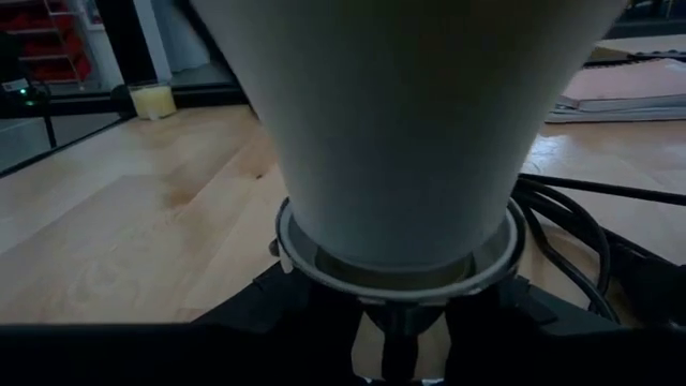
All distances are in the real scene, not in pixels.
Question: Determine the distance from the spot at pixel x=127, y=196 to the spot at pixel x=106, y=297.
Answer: 12.4 centimetres.

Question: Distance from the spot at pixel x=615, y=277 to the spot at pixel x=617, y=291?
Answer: 0.6 centimetres.

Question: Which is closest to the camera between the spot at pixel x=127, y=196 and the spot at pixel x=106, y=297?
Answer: The spot at pixel x=106, y=297.

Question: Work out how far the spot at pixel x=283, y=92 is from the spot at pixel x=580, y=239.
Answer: 17.0 centimetres.

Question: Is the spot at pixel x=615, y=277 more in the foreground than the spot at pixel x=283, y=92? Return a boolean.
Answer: False

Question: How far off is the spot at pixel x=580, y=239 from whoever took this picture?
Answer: 16.4 centimetres.

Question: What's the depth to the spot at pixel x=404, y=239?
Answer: 6.6 centimetres.

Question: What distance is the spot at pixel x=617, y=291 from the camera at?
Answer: 14.2 centimetres.

